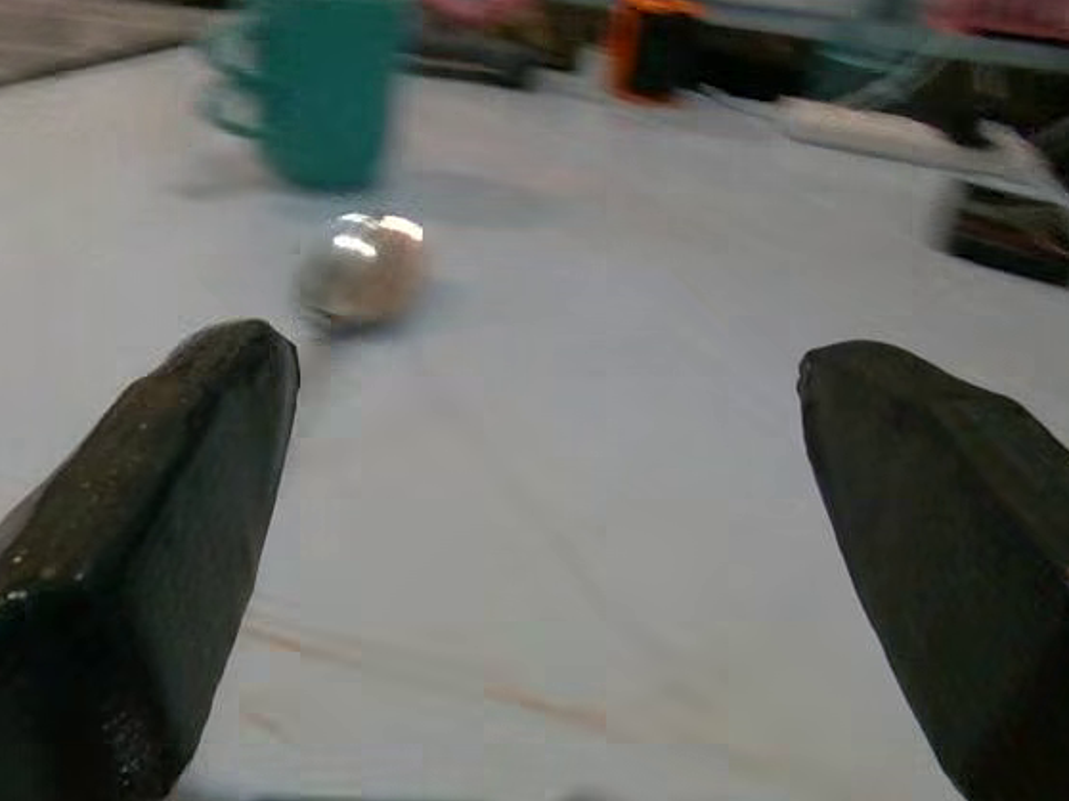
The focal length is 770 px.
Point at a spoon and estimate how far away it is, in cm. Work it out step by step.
Location: (358, 264)
Edge pixels: (301, 271), (423, 271)
Apparent size = 423 - 301 = 122 px
Real size ~ 4.7 cm
Depth = focal length * real size / apparent size = 770 * 4.7 / 122 = 29.7 cm
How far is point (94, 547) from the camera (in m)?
0.057
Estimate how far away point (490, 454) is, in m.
0.219
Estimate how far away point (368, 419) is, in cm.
22.8
